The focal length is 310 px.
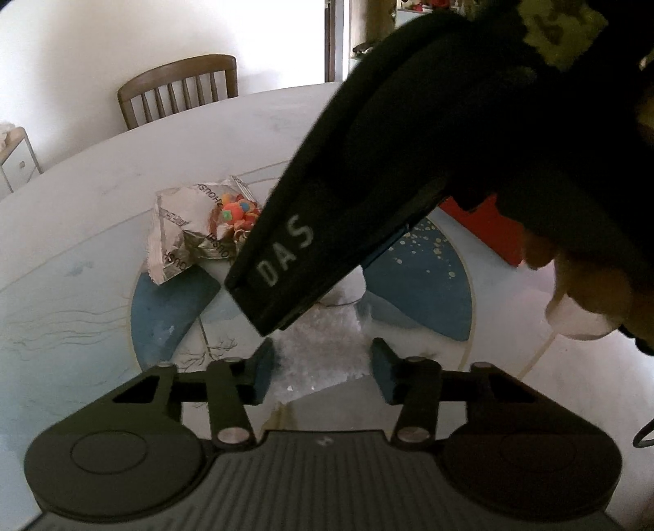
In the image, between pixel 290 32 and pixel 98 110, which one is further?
pixel 290 32

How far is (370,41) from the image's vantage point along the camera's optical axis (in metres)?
2.27

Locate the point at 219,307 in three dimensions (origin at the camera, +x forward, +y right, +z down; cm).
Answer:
(18.4, -6.7, 2.3)

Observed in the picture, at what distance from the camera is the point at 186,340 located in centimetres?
16.8

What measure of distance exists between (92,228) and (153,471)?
0.955 feet

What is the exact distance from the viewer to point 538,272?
208mm

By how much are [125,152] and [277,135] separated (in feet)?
0.74

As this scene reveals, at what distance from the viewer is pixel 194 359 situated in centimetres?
16.1

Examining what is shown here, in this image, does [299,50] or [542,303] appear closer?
[542,303]

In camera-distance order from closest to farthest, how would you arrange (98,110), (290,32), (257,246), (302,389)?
(257,246), (302,389), (98,110), (290,32)

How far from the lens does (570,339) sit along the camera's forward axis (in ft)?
0.55

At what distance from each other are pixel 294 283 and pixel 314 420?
10.0cm

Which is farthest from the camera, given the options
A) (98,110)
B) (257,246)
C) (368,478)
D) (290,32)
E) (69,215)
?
(290,32)

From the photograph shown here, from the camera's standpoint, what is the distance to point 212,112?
16.55 inches

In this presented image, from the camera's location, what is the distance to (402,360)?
0.331 feet

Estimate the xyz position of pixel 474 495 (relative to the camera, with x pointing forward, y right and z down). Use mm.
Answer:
(38, 26, 40)

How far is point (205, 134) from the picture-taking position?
36.0cm

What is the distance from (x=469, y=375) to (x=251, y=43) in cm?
126.0

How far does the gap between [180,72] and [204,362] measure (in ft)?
3.59

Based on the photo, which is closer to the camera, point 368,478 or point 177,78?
point 368,478

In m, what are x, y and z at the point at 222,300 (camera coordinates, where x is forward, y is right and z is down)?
(0.188, -0.066, 0.018)

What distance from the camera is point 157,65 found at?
2.531 ft

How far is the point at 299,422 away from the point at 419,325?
9.2cm
